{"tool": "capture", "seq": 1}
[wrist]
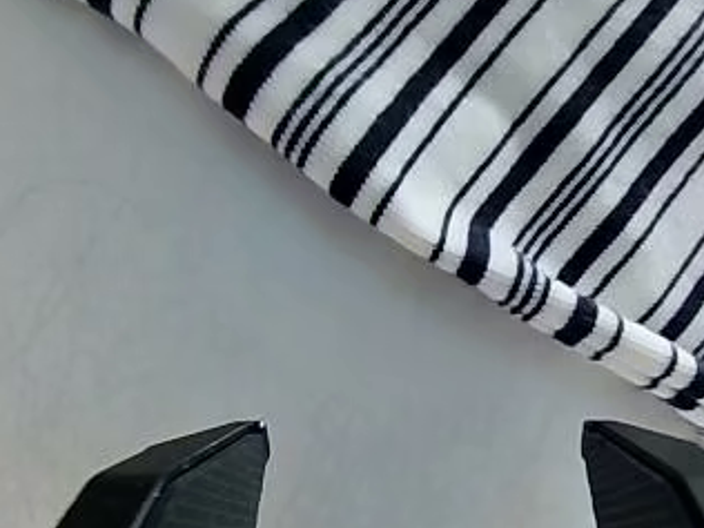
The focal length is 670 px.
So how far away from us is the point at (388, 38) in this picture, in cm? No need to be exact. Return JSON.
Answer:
{"estimate_cm": 11}
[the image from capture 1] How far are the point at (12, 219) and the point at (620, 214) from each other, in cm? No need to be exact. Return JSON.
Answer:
{"estimate_cm": 9}
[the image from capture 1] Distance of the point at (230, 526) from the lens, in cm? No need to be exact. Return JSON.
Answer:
{"estimate_cm": 9}
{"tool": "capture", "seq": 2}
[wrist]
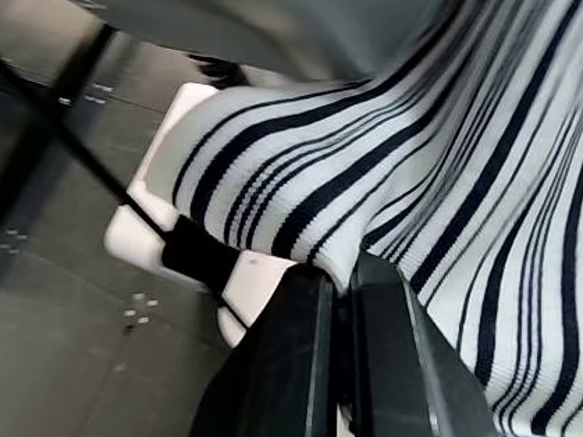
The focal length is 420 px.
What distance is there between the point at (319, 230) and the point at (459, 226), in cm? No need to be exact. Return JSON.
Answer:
{"estimate_cm": 5}
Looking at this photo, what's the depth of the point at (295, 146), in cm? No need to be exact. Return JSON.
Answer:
{"estimate_cm": 10}
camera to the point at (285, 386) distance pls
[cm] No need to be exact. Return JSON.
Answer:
{"estimate_cm": 6}
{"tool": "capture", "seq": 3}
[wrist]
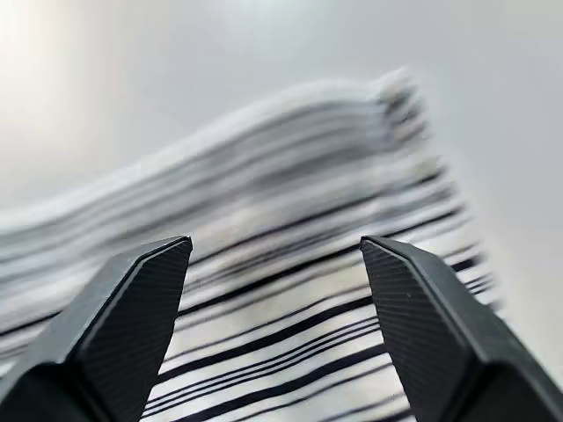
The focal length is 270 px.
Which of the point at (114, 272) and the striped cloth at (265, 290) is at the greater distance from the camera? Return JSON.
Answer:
{"estimate": "striped cloth at (265, 290)"}
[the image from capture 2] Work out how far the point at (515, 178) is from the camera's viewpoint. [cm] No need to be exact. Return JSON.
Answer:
{"estimate_cm": 11}
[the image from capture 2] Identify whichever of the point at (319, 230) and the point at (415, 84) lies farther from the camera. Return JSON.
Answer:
{"estimate": "point at (415, 84)"}
